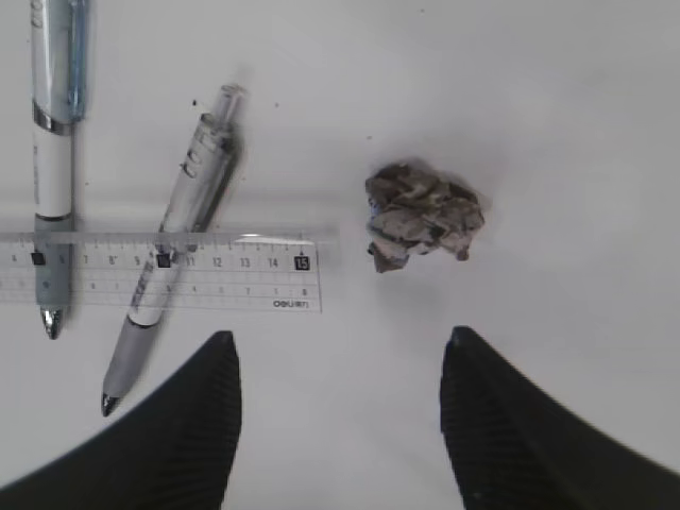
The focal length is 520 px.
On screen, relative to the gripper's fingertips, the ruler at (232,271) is higher.
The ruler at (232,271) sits 0.072 m from the gripper's fingertips.
